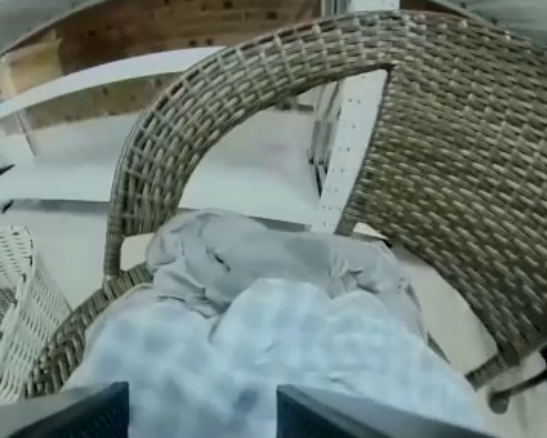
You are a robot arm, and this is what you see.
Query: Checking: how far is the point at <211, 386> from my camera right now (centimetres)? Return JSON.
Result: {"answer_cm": 12.3}
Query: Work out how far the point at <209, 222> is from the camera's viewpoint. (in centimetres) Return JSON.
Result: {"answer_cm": 25.1}
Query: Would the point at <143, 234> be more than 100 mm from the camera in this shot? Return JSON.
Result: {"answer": true}
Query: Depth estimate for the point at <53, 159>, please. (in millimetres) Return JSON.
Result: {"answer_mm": 1051}
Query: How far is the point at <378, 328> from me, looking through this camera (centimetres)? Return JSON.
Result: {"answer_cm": 19.0}
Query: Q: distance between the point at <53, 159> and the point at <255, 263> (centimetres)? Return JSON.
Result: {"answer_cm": 163.1}
